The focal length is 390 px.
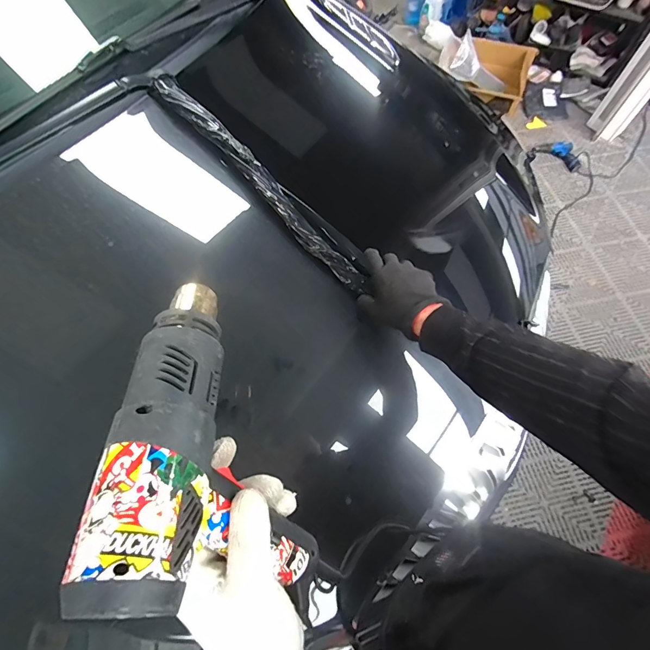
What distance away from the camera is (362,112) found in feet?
4.779

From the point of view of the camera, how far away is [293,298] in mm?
642

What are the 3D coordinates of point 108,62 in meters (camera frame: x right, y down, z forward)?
(-0.425, -0.516, 0.761)

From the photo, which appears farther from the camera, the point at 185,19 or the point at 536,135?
the point at 536,135

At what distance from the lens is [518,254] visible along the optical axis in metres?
1.168

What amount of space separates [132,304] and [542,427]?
0.607 metres

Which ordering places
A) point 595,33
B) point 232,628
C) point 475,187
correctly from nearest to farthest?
point 232,628 < point 475,187 < point 595,33

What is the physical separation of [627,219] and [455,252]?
0.932m

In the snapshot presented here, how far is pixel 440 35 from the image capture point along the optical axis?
213.1 centimetres

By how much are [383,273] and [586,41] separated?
2350 mm

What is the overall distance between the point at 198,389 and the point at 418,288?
38.8cm

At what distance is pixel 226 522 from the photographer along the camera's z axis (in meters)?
0.261

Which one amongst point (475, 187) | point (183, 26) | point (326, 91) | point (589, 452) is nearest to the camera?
point (589, 452)

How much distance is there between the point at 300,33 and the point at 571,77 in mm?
1558

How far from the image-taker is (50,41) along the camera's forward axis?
1.292 meters

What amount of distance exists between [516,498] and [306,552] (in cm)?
118.5

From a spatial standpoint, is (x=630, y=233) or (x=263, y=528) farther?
(x=630, y=233)

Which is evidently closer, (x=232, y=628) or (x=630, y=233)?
(x=232, y=628)

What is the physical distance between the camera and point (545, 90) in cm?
203.9

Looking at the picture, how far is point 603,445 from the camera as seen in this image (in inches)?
13.88

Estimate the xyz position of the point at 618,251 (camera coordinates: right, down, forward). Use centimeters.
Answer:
(124.0, -31.2, 163.5)

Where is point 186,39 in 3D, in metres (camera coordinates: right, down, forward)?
(-0.305, -0.629, 0.851)

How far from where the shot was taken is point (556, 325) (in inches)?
60.87
